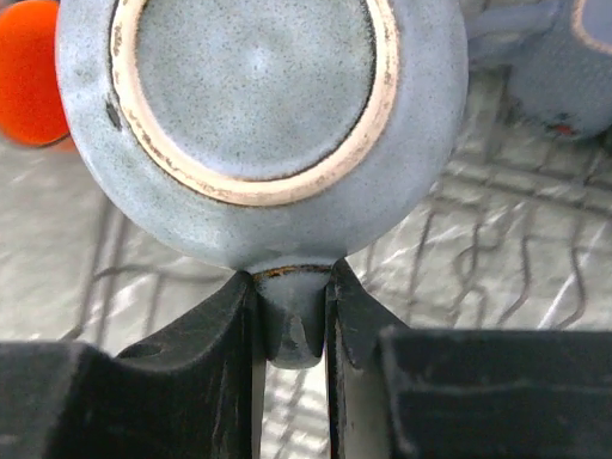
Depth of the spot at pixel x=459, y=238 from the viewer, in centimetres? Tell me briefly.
The estimated depth of the spot at pixel x=459, y=238 from the camera is 30.1 cm.
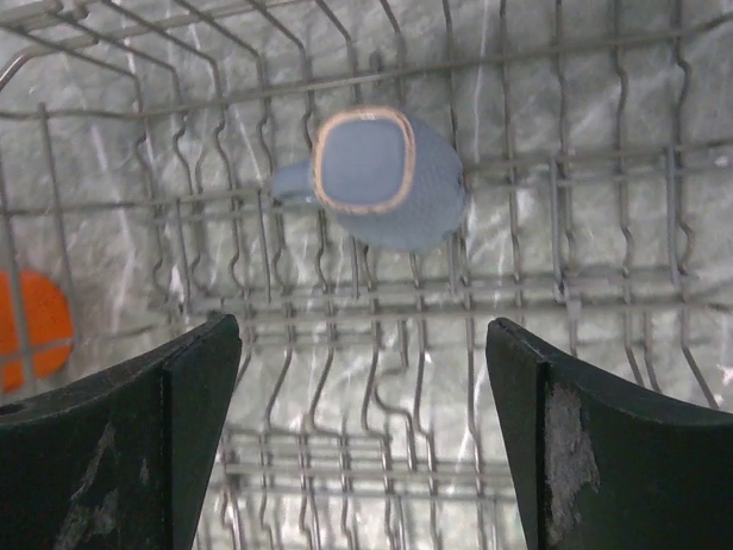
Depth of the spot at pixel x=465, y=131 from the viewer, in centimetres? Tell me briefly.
The estimated depth of the spot at pixel x=465, y=131 from the camera is 26.6 cm.
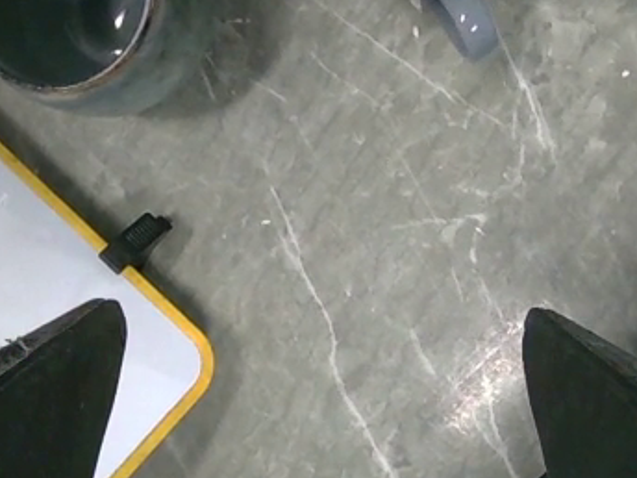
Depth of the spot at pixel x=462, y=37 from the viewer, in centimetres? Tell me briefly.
The estimated depth of the spot at pixel x=462, y=37 from the camera is 28.4 cm.
